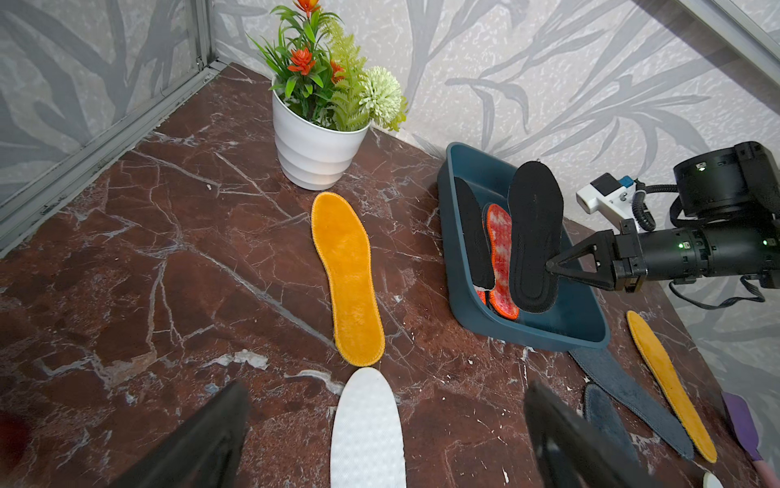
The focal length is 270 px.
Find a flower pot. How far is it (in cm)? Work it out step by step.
Position in the image: (315, 151)
Endpoints: (275, 133), (350, 162)
Apparent size = sqrt((350 - 275)^2 + (162 - 133)^2) = 80 px
True size: about 10.0 cm
Depth = focal length * true size / apparent size = 270 * 10.0 / 80 = 33.8 cm
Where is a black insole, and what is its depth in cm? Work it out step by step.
Position in the image: (534, 192)
Endpoints: (535, 161), (535, 312)
Apparent size = 312 - 161 = 151 px
True size: about 21.1 cm
Depth = focal length * true size / apparent size = 270 * 21.1 / 151 = 37.7 cm
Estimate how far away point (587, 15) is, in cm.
45.2
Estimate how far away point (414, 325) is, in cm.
35.6
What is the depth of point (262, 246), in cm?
33.3
